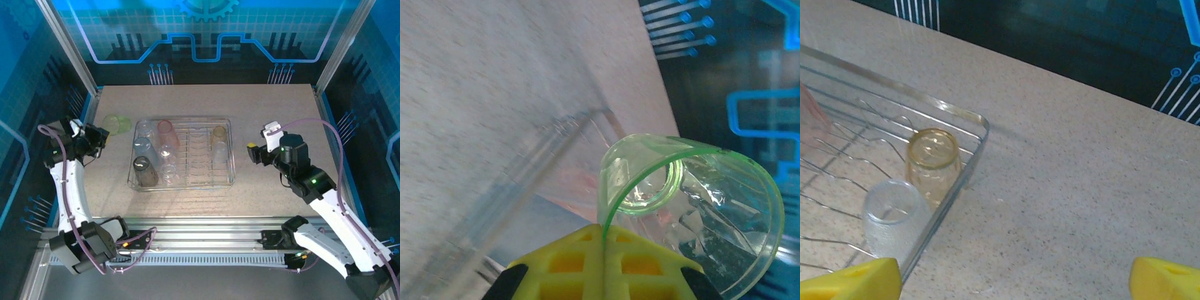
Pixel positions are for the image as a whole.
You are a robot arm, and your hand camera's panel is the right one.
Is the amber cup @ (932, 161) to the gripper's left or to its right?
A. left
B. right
A.
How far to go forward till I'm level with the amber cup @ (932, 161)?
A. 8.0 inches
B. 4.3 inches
A.
